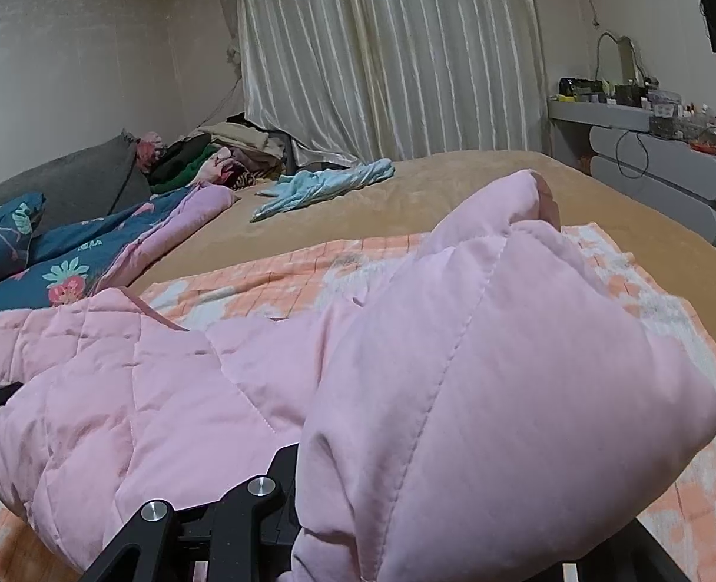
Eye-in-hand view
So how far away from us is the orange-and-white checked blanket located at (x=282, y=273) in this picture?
65.0 cm
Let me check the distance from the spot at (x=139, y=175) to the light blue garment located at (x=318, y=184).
143.4 cm
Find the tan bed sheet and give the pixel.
(x=653, y=249)
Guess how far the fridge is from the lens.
This photo doesn't show any fridge.
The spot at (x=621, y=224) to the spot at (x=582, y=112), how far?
185.7 cm
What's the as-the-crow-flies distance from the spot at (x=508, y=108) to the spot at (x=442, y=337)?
285.4 cm
